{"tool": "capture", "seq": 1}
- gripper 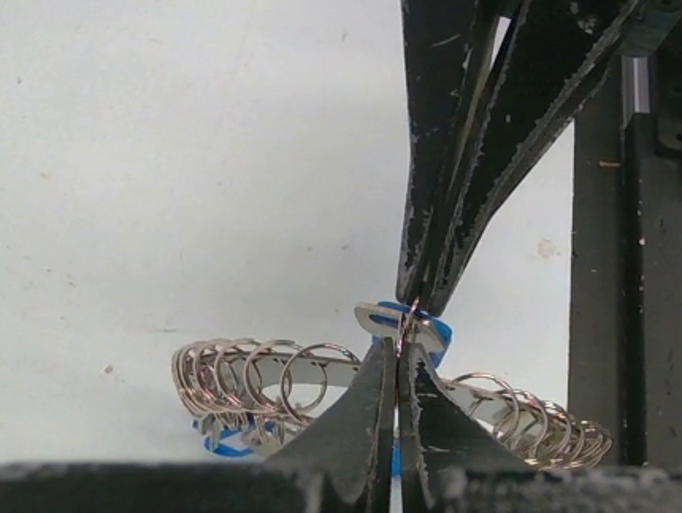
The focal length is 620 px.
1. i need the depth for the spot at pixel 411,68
The spot at pixel 411,68 lies at roughly 11.8 cm from the camera.
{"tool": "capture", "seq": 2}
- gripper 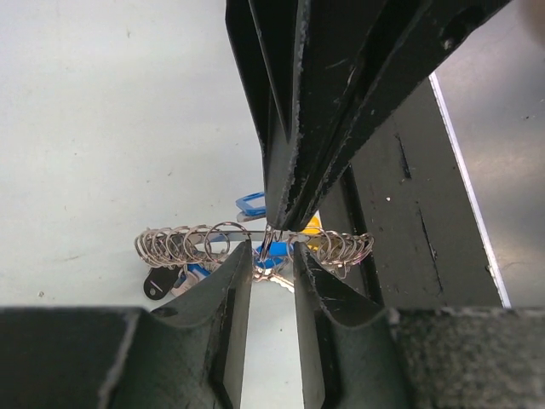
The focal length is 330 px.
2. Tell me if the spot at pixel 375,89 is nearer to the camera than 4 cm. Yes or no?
No
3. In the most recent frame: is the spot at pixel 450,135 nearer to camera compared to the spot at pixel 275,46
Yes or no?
No
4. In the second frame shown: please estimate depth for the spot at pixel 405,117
Seen from the camera, the spot at pixel 405,117 lies at a depth of 35.9 cm.
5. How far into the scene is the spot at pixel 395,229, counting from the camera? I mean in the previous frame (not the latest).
In camera coordinates, the spot at pixel 395,229 has a depth of 37.5 cm.
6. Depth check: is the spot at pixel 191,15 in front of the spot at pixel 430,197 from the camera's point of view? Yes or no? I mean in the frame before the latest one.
No
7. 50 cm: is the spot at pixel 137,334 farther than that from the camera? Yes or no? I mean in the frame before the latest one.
No
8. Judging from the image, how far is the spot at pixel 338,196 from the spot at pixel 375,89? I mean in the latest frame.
As the crow flies, the spot at pixel 338,196 to the spot at pixel 375,89 is 26.0 cm.
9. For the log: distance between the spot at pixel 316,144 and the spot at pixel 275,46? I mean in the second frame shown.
A string stretched from the spot at pixel 316,144 to the spot at pixel 275,46 would measure 2.9 cm.
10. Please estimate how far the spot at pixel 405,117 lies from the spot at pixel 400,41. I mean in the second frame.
Taking depth into account, the spot at pixel 405,117 and the spot at pixel 400,41 are 31.7 cm apart.
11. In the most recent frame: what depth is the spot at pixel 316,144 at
The photo places the spot at pixel 316,144 at a depth of 9.0 cm.
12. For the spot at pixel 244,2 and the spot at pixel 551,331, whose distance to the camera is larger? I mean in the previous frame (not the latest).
Of the two, the spot at pixel 244,2 and the spot at pixel 551,331, the farther is the spot at pixel 244,2.
